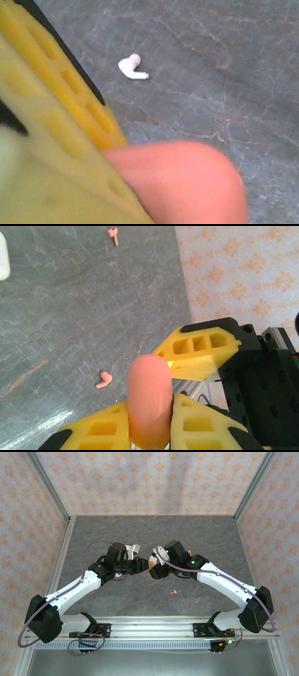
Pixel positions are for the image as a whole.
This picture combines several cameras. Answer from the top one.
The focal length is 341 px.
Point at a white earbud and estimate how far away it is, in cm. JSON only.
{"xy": [134, 66], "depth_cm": 33.2}
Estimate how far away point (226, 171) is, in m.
0.071
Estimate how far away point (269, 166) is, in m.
0.276
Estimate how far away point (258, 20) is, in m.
0.317
